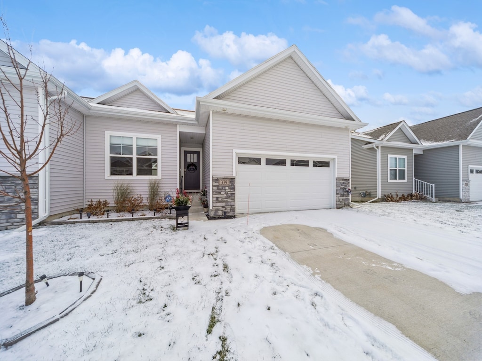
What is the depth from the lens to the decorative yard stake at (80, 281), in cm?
218.9
